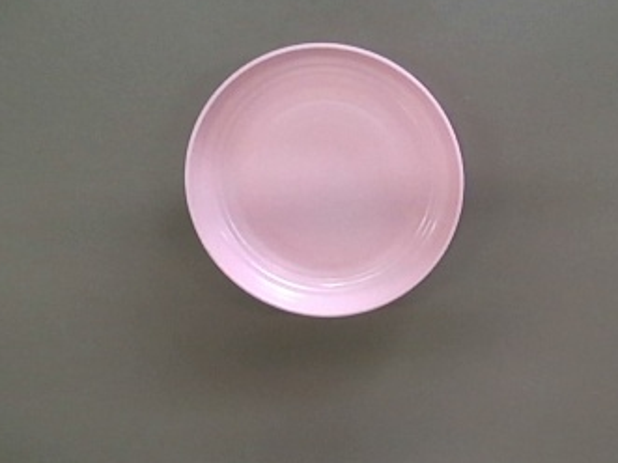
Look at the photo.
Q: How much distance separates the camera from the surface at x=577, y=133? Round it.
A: Roughly 52 cm.
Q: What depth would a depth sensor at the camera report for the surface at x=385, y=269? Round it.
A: Roughly 55 cm.
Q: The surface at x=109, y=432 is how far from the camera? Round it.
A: Roughly 61 cm.
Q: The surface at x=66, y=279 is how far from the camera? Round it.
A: Roughly 58 cm.
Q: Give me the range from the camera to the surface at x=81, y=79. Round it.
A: Roughly 54 cm.
